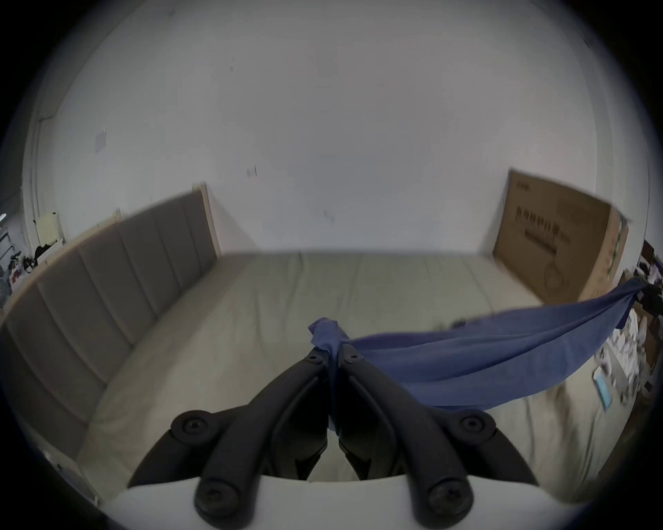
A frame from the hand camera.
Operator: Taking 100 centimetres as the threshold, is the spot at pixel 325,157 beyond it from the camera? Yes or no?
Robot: No
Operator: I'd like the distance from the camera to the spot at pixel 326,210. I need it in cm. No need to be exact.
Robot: 84 centimetres
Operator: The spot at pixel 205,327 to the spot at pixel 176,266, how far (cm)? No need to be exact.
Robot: 31 centimetres
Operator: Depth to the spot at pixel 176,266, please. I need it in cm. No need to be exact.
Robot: 61 centimetres
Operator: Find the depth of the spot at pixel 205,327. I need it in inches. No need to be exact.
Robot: 19 inches
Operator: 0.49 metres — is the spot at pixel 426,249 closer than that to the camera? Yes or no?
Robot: No
